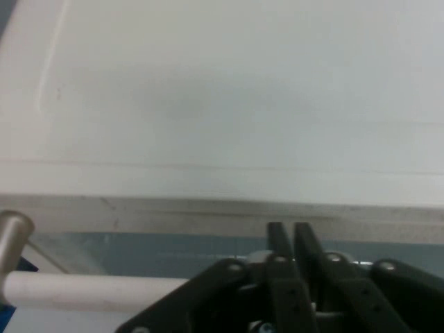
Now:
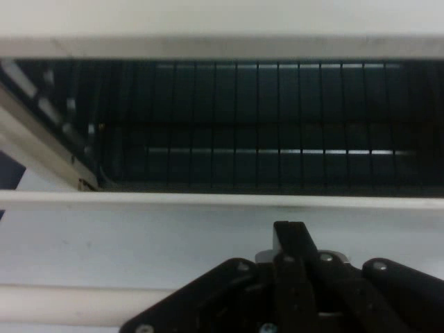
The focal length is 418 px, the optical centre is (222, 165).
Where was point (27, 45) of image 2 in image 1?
[81, 201]
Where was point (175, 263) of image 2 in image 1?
out of view
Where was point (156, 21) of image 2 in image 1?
[182, 185]
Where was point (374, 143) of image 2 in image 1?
[363, 253]
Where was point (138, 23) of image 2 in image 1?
[168, 187]
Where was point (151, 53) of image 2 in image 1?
[177, 208]
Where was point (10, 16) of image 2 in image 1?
[69, 179]
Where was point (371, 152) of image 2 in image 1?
[361, 261]
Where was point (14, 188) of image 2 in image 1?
hidden
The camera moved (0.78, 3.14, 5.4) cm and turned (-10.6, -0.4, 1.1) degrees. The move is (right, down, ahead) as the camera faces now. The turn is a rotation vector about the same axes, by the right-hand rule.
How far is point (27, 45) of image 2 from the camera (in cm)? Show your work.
In image 1: (81, 201)
Lens distortion: small
Corrected for the turn = (81, 201) rotated by (10.6, 0.4, -1.1) degrees = (84, 126)
Disparity in y = 126 - 45 = 81 px
Pixels from centre = 126 - 165 = -39 px
Depth = (focal length × move down - pixels from centre × move ahead) / disparity = (418 × 3.14 - (-39) × 5.4) / 81 = (1312.52 - (-210.6)) / 81 = 1523.12 / 81 = 18.8 cm
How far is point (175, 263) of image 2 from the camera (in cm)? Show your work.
In image 1: out of view, so can't triangulate
Depth by eye ≈ 45.6 cm
